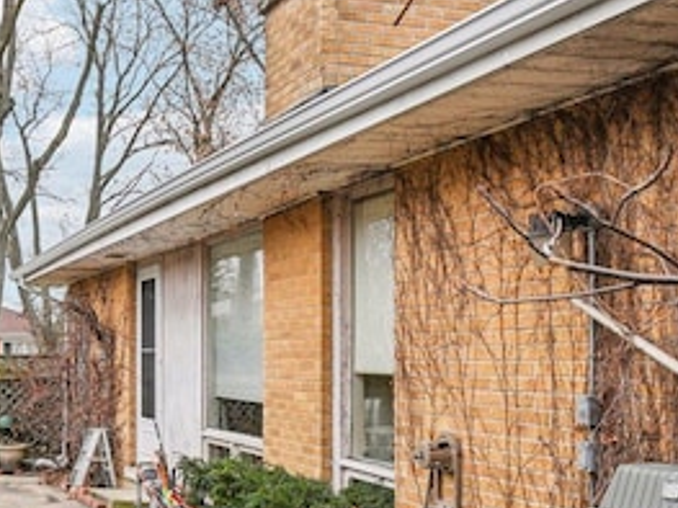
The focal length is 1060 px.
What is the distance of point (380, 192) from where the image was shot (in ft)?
21.1

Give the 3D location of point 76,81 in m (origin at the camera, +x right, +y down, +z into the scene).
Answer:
(-5.83, -3.84, 23.40)

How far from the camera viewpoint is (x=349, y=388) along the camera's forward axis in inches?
267

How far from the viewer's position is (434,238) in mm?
5659

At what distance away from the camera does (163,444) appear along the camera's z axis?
10336mm

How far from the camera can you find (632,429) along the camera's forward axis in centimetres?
436

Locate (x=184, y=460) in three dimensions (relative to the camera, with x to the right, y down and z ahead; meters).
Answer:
(-1.23, 1.65, 8.32)

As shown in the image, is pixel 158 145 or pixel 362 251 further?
pixel 158 145

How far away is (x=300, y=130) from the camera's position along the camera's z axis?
5569mm

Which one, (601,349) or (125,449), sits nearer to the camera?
(601,349)

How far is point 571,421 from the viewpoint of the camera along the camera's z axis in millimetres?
4702

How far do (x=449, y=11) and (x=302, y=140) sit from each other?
3.65m

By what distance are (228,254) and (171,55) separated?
15.1m

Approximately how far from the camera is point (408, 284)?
588cm

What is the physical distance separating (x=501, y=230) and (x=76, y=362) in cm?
914

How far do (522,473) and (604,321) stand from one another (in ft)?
4.00

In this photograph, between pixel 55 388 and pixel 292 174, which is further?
pixel 55 388

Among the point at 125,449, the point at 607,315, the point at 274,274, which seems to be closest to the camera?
the point at 607,315

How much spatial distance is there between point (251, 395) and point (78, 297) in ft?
18.9

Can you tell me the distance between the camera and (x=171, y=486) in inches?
368

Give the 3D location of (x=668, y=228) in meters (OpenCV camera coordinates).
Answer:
(1.24, -0.09, 4.32)

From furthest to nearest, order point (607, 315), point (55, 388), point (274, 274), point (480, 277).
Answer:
point (55, 388), point (274, 274), point (480, 277), point (607, 315)

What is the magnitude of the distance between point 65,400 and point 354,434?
7.77 meters
